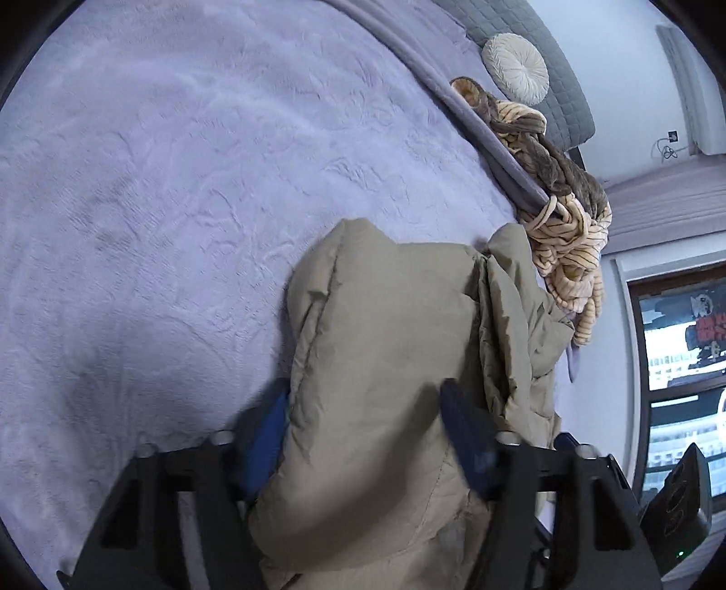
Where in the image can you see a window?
[681,363]

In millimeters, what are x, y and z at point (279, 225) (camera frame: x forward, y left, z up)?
(131, 43, 42)

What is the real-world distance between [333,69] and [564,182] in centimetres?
48.2

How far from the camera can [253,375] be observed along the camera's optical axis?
11.2cm

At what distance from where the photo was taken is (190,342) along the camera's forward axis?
0.093 metres

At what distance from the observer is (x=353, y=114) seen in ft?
0.613

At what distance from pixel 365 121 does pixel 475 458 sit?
9.45 inches

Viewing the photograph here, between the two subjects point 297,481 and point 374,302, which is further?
point 374,302

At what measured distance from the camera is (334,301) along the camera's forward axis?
11.7 centimetres

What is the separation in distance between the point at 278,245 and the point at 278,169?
45mm

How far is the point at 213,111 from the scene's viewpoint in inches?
3.97

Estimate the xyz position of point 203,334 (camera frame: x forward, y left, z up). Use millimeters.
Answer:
(97, 64, -10)

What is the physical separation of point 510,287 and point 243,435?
197mm

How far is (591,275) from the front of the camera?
58.7 cm

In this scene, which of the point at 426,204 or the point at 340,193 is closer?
the point at 340,193

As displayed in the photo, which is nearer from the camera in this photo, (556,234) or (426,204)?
(426,204)

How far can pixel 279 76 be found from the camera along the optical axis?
135mm

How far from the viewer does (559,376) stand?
573 mm
